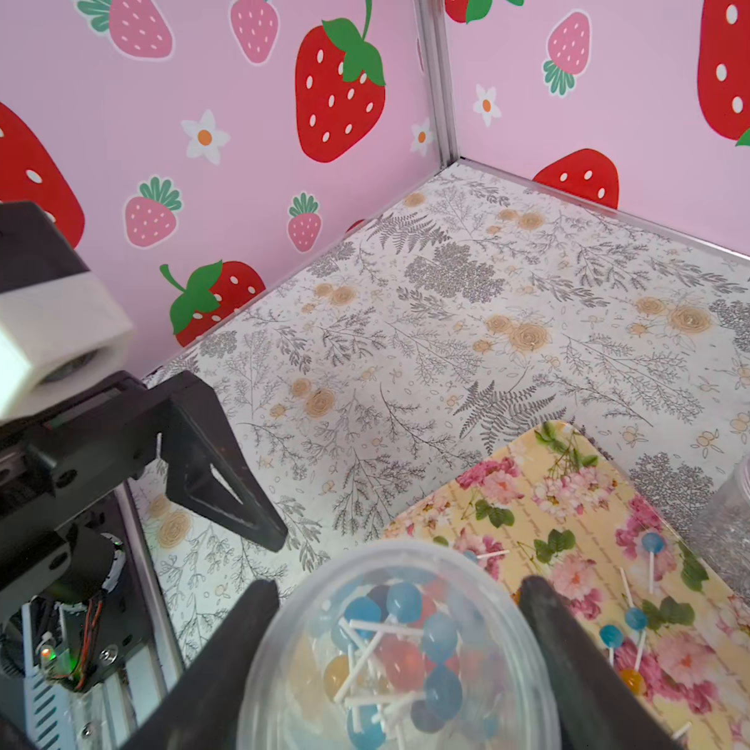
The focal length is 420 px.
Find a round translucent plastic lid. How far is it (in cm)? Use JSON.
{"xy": [447, 683], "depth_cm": 7.7}
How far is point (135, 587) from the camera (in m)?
0.42
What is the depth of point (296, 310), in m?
0.64
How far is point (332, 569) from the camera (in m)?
0.09
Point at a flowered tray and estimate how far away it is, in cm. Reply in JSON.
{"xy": [547, 504], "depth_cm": 38.2}
